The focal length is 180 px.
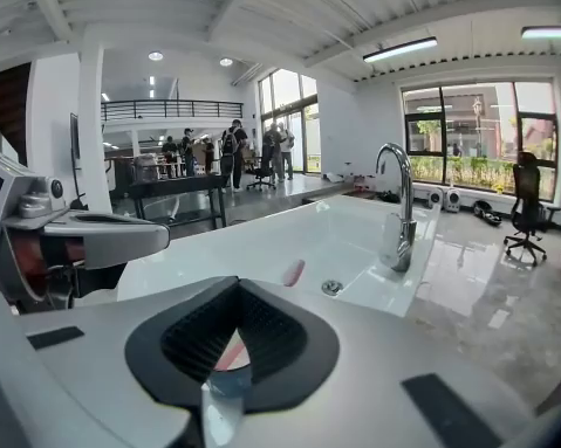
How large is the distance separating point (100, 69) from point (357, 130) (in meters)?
5.07

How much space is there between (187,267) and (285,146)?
480.8 cm

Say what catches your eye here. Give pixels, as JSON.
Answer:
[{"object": "cup", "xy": [224, 392]}]

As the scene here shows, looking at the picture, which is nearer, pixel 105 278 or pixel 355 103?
pixel 105 278

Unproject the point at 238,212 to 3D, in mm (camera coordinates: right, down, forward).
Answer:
(-636, -170, 2633)

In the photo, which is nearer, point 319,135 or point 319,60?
point 319,60

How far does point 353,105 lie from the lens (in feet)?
12.46

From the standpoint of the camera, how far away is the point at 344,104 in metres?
3.92

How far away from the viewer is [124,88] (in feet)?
10.62

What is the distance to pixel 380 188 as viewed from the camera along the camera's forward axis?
13.305 feet

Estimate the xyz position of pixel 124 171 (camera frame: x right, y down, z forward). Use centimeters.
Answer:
(-390.9, -122.6, 325.0)

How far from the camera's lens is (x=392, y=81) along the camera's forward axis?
116.56 inches

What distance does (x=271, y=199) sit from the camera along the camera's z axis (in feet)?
9.92

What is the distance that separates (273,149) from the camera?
3615mm

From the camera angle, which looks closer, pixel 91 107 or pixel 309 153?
pixel 91 107

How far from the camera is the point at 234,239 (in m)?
0.54

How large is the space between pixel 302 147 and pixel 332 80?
8.663 ft

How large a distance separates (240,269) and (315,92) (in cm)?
585.9
